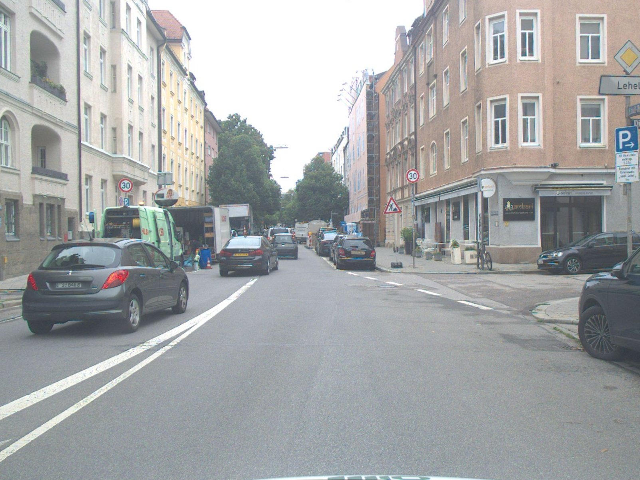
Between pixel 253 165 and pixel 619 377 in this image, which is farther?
pixel 253 165

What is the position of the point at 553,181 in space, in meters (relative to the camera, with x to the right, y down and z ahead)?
(10.00, -2.41, 27.28)

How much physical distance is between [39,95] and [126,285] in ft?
66.9

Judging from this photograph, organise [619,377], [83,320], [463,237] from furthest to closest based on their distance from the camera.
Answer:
1. [463,237]
2. [83,320]
3. [619,377]

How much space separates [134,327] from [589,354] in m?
6.82

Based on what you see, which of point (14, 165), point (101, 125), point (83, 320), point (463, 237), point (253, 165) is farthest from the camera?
point (253, 165)

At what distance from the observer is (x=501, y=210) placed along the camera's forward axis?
27.3 m

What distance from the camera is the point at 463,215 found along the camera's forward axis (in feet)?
109

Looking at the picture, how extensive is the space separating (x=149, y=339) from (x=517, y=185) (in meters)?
20.9

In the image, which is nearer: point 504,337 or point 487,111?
point 504,337

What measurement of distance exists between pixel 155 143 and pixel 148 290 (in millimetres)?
41736

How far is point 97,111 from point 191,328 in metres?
28.1

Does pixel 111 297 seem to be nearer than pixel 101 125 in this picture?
Yes

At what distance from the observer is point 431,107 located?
40837 millimetres

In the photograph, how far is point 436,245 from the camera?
35.6m

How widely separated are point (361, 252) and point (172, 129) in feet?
116

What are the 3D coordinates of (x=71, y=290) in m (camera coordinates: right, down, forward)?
(-3.78, 0.74, 10.02)

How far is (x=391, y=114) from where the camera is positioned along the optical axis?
56.7m

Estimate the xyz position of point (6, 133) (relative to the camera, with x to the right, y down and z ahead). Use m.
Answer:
(-12.14, -3.96, 25.50)

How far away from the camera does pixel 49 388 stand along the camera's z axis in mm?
6654

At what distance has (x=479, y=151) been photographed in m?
28.7

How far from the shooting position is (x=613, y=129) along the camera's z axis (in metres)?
27.3

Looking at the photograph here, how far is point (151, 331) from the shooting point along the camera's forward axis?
10.7 meters
